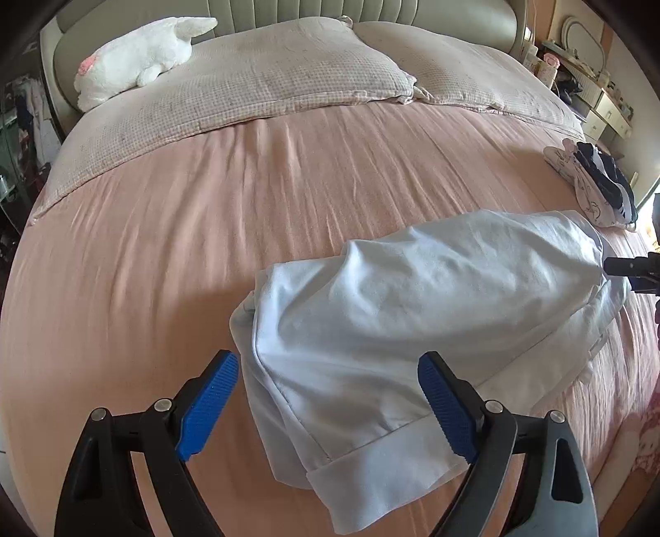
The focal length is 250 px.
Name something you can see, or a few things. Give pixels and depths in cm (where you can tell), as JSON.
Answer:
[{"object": "white plush rabbit", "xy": [140, 66]}, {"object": "light blue garment", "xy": [413, 298], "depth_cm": 13.6}, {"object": "pink bed sheet", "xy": [248, 198], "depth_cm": 20.4}]

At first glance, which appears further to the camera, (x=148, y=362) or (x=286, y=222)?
(x=286, y=222)

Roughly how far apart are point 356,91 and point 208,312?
0.317m

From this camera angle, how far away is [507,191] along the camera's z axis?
0.712 feet

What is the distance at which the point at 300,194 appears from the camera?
204 mm

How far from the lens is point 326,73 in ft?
0.821

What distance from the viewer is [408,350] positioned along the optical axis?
5.09 inches

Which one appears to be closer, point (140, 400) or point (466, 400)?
point (466, 400)

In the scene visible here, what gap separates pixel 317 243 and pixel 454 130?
0.867 feet

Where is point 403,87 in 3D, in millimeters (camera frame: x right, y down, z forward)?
(108, -277, 271)

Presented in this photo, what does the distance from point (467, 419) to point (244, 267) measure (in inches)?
6.25

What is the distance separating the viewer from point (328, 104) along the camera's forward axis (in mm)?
273

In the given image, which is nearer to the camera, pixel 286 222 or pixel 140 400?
pixel 140 400

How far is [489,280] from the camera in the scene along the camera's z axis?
0.478 feet

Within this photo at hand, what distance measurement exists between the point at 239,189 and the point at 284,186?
0.042m

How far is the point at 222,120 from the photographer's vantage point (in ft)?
0.836

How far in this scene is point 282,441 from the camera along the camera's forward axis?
4.40 inches

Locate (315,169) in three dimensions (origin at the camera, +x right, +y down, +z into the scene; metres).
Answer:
(-0.010, -0.105, 0.219)
